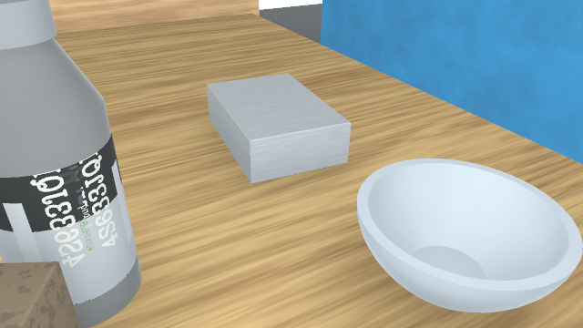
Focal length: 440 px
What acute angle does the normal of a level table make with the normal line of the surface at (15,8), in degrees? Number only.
90
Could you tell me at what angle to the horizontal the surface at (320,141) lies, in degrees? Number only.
90
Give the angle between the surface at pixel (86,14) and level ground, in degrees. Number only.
90
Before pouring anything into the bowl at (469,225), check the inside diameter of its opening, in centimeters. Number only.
8.3
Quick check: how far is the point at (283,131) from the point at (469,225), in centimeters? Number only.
12.1
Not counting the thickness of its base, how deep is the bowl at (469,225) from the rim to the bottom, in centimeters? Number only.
3.6
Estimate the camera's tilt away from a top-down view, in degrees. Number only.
59
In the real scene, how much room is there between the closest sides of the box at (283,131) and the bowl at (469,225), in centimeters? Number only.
6.7
